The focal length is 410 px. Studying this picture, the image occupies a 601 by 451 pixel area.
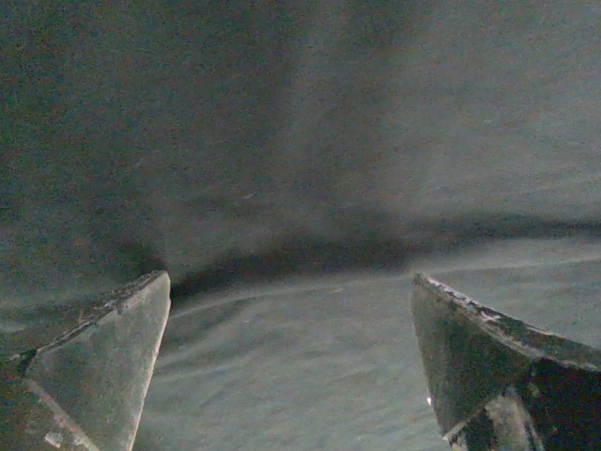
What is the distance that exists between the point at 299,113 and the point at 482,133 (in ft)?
0.24

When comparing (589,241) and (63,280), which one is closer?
(63,280)

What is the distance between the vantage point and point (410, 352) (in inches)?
8.35

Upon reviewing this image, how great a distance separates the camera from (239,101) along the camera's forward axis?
0.13 metres

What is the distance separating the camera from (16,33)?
0.337ft

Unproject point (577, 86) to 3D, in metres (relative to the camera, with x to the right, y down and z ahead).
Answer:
(0.104, -0.052, 0.154)

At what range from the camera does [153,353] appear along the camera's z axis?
13.0cm

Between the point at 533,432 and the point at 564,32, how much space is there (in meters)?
0.14

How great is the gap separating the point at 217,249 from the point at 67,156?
0.191ft

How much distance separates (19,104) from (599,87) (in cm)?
20.0

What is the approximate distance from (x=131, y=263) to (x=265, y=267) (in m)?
0.05

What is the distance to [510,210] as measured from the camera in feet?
0.58

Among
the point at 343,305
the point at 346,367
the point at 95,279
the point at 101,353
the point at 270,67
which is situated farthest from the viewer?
the point at 346,367

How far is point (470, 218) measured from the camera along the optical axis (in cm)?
17.4

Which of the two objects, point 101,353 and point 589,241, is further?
point 589,241

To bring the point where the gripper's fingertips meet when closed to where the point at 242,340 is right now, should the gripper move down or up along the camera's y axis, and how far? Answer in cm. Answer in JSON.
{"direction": "down", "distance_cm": 3.1}

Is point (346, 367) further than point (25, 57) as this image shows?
Yes

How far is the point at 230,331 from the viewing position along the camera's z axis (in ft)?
0.57

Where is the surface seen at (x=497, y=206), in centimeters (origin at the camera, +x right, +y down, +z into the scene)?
(8.4, -0.8, 17.4)

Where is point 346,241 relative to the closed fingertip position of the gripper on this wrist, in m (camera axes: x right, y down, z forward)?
(0.024, -0.014, 0.015)

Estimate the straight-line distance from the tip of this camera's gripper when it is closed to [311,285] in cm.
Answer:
2.5

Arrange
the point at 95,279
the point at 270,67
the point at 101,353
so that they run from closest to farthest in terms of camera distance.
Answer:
the point at 101,353
the point at 270,67
the point at 95,279

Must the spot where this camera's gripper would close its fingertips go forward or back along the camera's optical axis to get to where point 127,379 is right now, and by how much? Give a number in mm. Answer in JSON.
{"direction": "back", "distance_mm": 40}

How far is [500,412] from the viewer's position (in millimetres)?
82

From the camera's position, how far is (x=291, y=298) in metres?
0.17

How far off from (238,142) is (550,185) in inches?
5.37

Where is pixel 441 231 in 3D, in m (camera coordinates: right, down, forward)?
(0.060, 0.003, 0.174)
